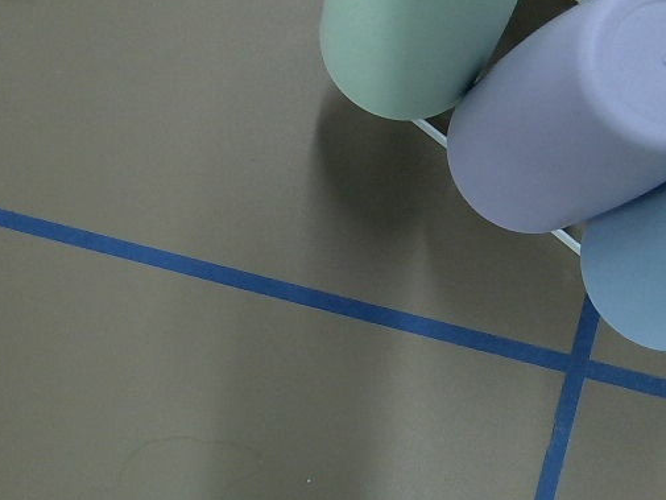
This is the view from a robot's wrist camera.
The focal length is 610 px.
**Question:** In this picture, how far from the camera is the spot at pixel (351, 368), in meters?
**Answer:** Estimated at 0.334 meters.

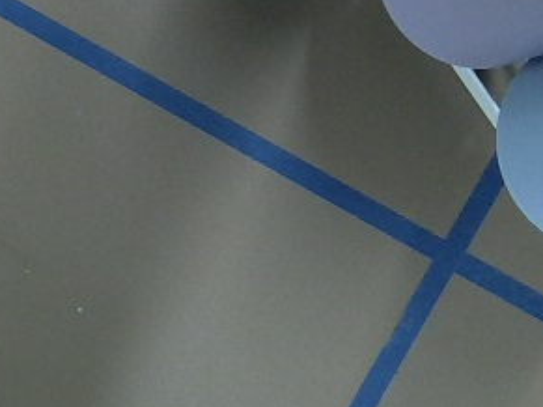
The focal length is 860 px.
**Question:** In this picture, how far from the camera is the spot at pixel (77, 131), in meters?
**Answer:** Estimated at 0.361 meters.

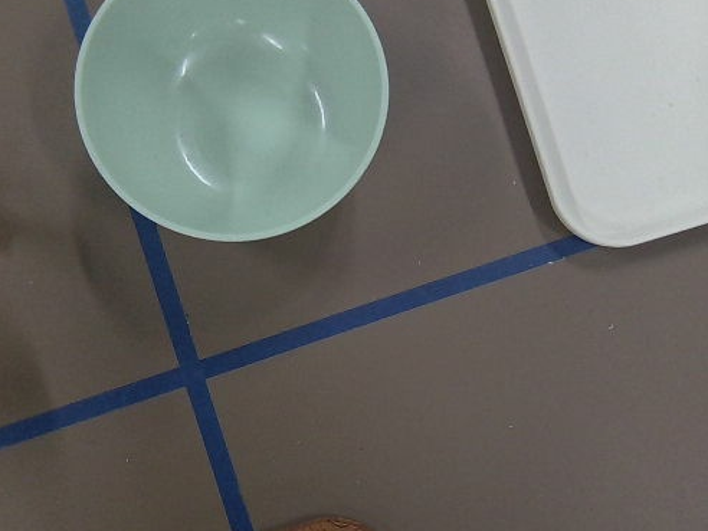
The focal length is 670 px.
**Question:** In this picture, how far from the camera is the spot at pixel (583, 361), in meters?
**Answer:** Estimated at 0.336 meters.

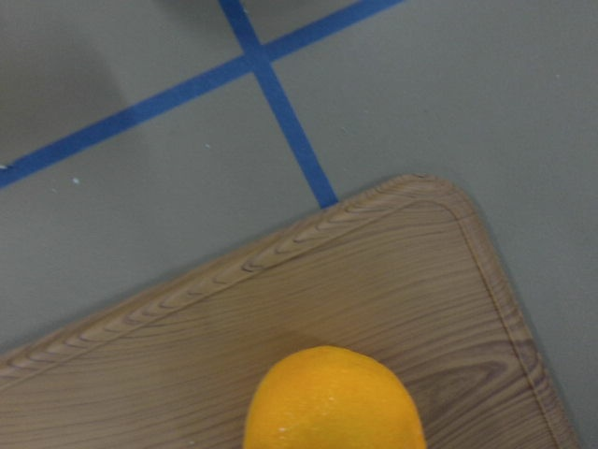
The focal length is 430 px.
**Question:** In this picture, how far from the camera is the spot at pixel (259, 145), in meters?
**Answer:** Estimated at 0.221 meters.

